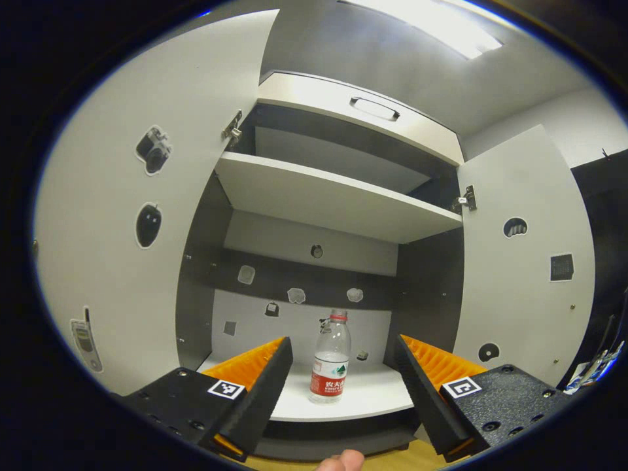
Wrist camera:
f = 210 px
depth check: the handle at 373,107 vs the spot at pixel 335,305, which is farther The spot at pixel 335,305 is more distant.
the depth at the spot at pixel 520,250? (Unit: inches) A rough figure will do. It's 8 in away.
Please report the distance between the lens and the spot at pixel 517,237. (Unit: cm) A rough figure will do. The camera is 21 cm from the spot at pixel 517,237.
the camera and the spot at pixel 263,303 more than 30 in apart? no
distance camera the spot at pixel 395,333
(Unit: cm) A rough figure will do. About 49 cm.
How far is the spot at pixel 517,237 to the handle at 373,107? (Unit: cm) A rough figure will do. About 41 cm apart.
